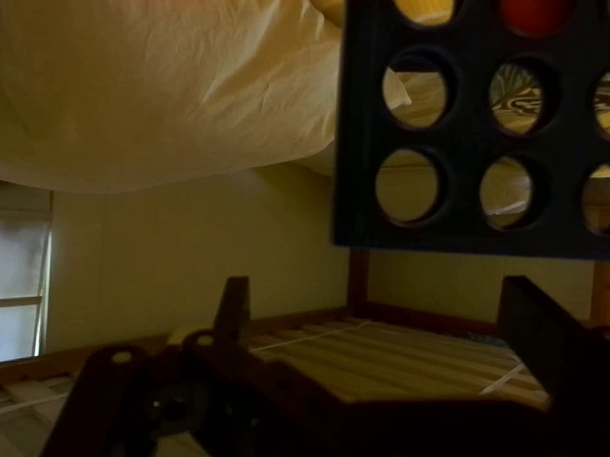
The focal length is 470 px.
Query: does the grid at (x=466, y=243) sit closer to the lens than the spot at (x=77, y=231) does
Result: yes
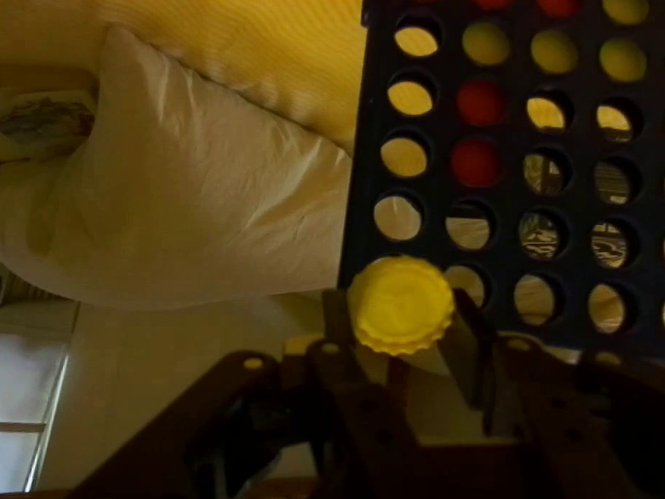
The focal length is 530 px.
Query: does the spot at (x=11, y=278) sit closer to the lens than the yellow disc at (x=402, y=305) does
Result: no
